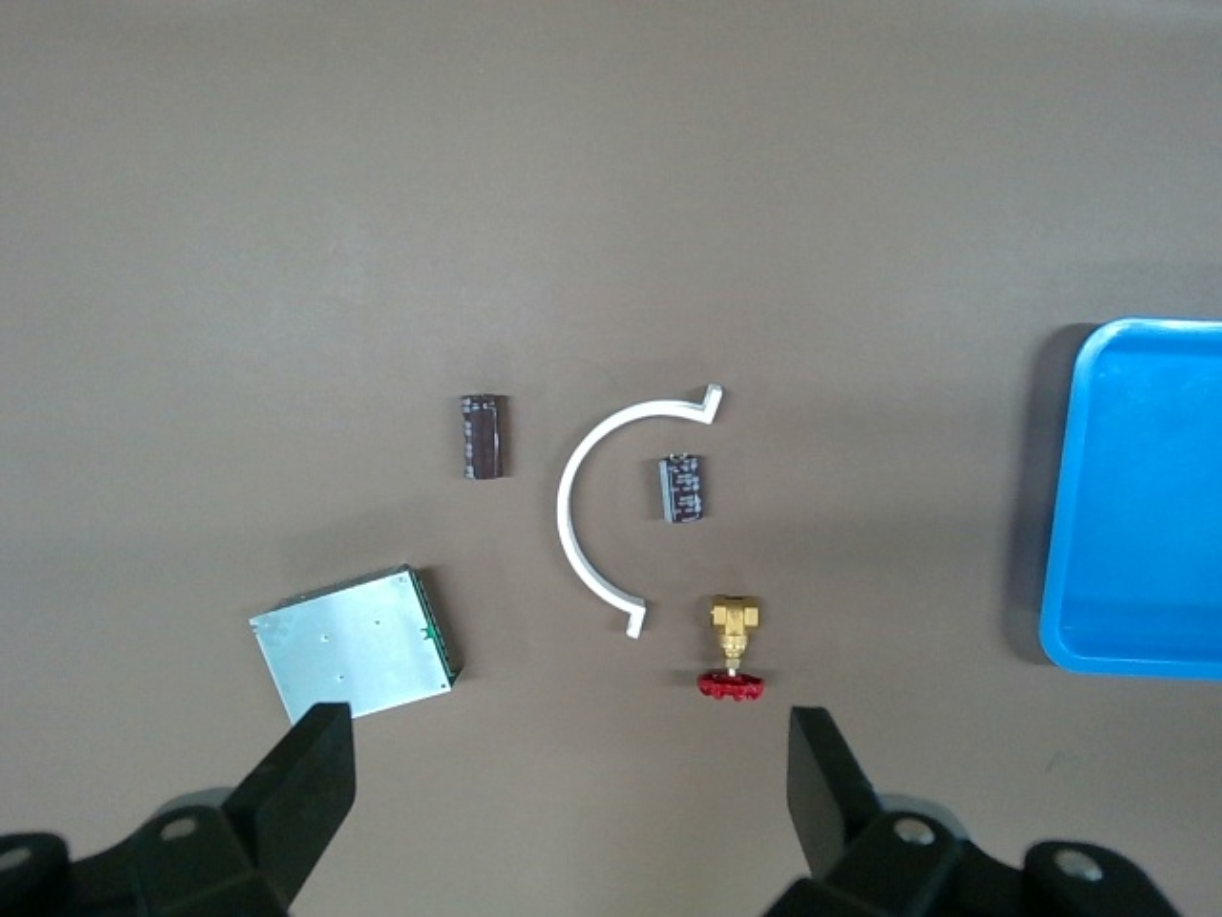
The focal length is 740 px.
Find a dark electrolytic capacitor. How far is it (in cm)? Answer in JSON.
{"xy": [482, 409], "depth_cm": 54.1}
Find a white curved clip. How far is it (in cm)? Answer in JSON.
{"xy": [701, 411], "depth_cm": 53.4}
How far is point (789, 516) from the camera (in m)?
0.569
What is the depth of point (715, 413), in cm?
53.6
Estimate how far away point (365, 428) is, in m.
0.567
